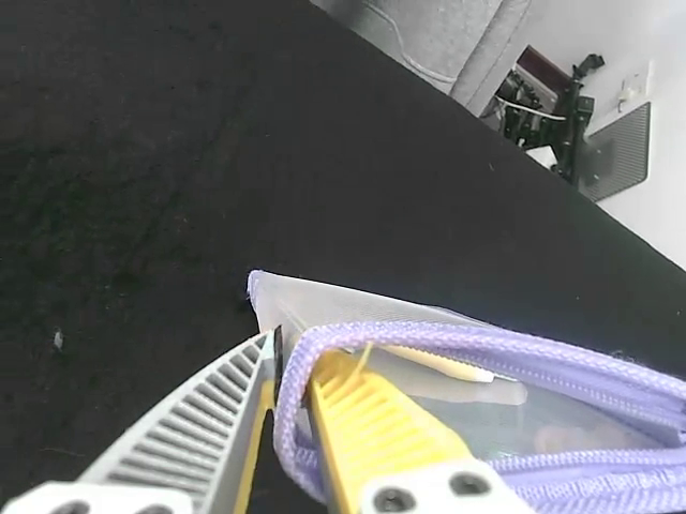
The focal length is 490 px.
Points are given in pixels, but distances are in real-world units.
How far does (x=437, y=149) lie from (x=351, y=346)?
0.982 ft

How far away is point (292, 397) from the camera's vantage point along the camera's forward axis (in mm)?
113

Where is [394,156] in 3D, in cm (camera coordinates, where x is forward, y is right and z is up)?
(36.9, 4.9, 7.1)

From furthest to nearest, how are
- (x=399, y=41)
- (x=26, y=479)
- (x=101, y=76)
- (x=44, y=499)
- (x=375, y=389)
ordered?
(x=399, y=41)
(x=101, y=76)
(x=26, y=479)
(x=375, y=389)
(x=44, y=499)

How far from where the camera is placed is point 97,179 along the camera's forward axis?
28.2 cm

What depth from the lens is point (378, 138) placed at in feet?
1.21

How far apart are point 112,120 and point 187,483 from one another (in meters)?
0.27

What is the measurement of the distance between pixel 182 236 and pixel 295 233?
0.233ft

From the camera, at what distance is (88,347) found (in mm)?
255

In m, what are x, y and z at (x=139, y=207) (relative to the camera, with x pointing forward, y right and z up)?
(0.287, -0.112, 0.025)

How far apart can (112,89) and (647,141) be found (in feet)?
2.33

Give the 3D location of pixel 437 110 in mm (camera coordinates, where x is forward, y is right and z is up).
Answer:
(399, 88, 114)

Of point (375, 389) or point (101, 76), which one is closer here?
point (375, 389)

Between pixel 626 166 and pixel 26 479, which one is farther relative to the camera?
pixel 626 166

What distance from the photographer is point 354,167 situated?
13.87 inches

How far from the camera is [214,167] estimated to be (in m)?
0.31

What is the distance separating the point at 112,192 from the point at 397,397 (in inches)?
9.37

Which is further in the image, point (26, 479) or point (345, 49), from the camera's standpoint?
point (345, 49)

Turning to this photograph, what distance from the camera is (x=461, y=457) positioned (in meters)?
0.09

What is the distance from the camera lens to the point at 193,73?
326mm

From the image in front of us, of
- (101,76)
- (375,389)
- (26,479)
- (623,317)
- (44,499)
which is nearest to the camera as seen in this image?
(44,499)

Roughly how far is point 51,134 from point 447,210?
0.883 ft

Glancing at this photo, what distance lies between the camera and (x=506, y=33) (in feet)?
1.76
